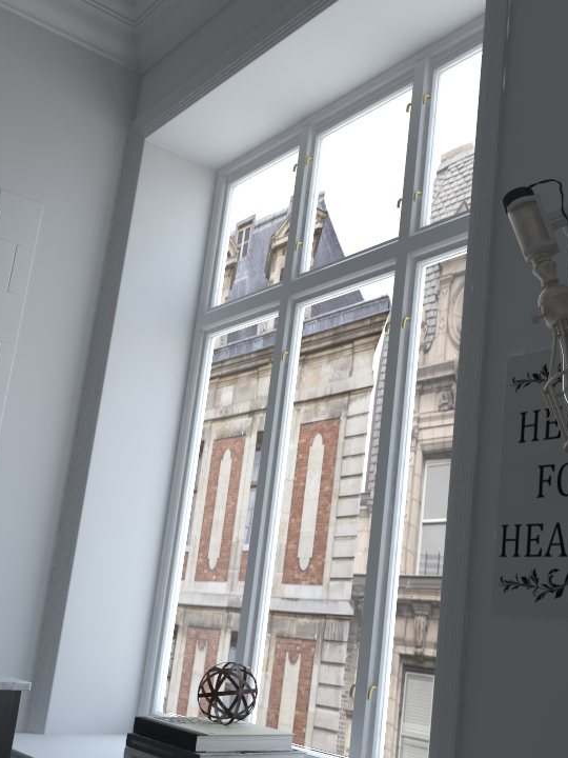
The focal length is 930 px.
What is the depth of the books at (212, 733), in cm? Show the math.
Endpoints: (133, 729), (292, 741)
Real span ≈ 38.4 cm
Span in pixels = √((292 − 133)² + (741 − 729)²) = 159 px
Distance = focal length × real span / span in pixels = 930 × 38.4 / 159 = 224.6 cm
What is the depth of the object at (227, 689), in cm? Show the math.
Endpoints: (227, 662), (227, 724)
Real span ≈ 15.5 cm
Span in pixels = 724 − 662 = 62 px
Distance = focal length × real span / span in pixels = 930 × 15.5 / 62 = 232.5 cm
